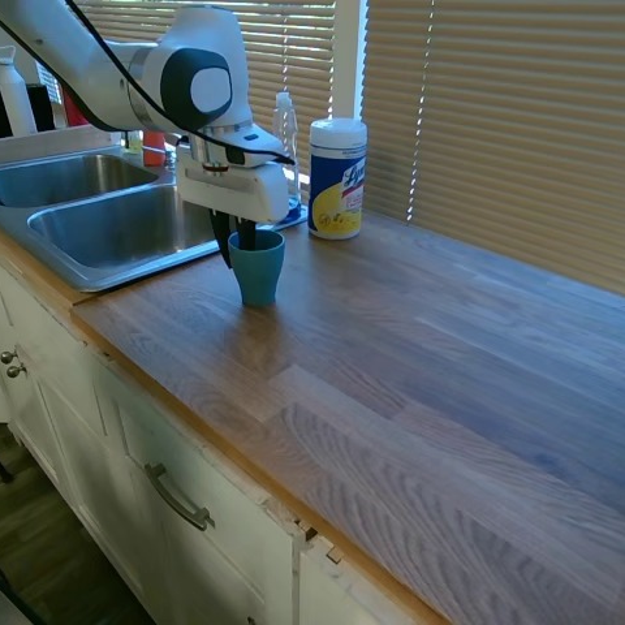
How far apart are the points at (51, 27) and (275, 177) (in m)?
0.28
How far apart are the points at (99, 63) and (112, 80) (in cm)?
2.9
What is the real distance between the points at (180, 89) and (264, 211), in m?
0.18
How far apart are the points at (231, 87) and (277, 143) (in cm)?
9.0
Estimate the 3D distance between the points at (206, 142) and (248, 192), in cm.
8.0
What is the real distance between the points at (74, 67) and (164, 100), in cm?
11.4
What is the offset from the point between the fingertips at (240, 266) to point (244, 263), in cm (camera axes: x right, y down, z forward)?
0.9, -0.1, -2.8
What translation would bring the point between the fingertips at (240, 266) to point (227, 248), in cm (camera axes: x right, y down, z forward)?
-1.9, -2.7, -1.0
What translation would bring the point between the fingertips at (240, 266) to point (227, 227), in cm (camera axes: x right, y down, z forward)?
-1.7, -5.6, -2.3
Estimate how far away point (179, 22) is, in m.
0.57
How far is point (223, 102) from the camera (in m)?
0.59
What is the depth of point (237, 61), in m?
0.62
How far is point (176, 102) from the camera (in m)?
0.54
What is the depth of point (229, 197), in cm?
70.5
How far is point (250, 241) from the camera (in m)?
0.74
